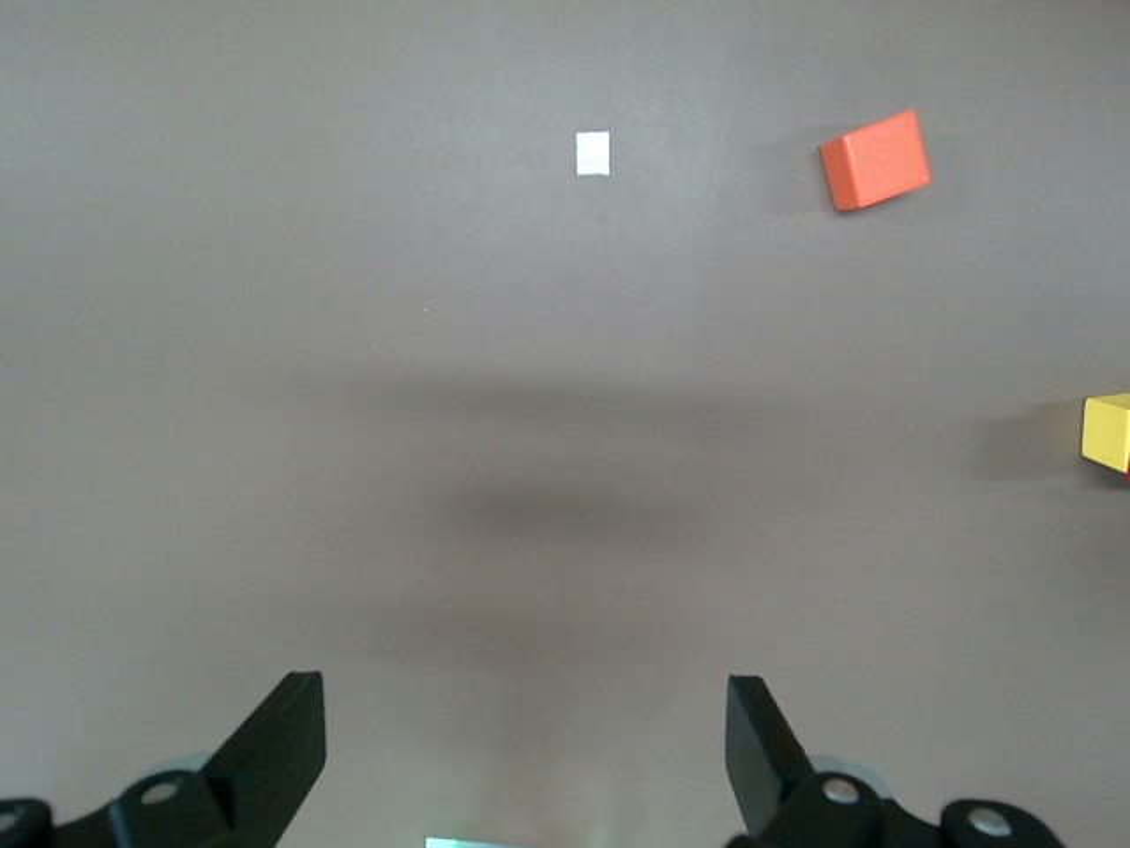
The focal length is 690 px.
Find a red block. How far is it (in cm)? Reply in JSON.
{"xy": [876, 163], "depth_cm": 45.5}
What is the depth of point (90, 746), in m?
0.652
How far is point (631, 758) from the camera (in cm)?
63.9
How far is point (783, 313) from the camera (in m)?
0.524
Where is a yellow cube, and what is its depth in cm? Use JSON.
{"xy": [1104, 414], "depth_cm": 52.2}
